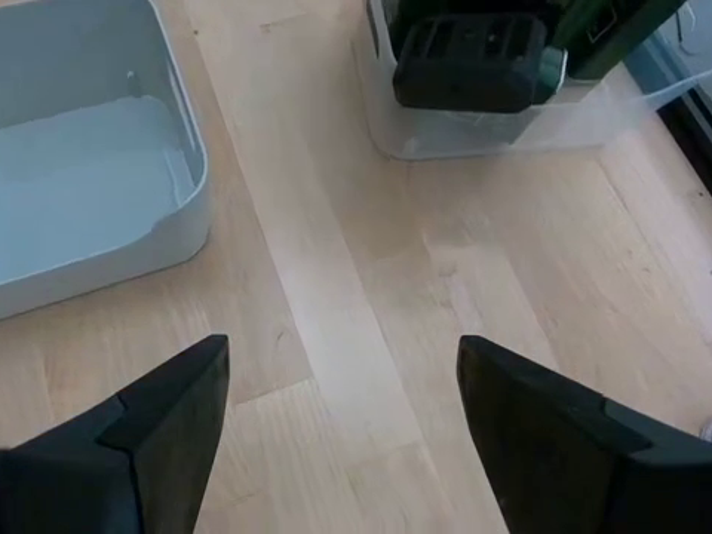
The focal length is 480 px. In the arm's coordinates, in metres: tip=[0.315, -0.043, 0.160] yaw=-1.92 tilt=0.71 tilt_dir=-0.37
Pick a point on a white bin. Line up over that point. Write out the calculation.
White bin: at (14, 153)
Going straight down, the gripper lands at: (314, 406)
Gap right in the picture: about -0.189 m
Gap up in the picture: about 0.153 m
Picture right, in the arm's axes = (cos(yaw), sin(yaw)) = (cos(-1.92), sin(-1.92)) = (-0.342, -0.940)
Picture up, in the arm's axes = (-sin(yaw), cos(yaw)) = (0.940, -0.342)
Move = gap right * picture right + gap up * picture up = -0.189 * (-0.342, -0.940) + 0.153 * (0.940, -0.342) = (0.208, 0.125) m
Goal = tip + move = (0.315, -0.043) + (0.208, 0.125) = (0.523, 0.082) m
Length of the move = sqrt(0.208^2 + 0.125^2) = 0.243 m
Already lined up (within 0.02 m)? 0.243 >= 0.02, so no
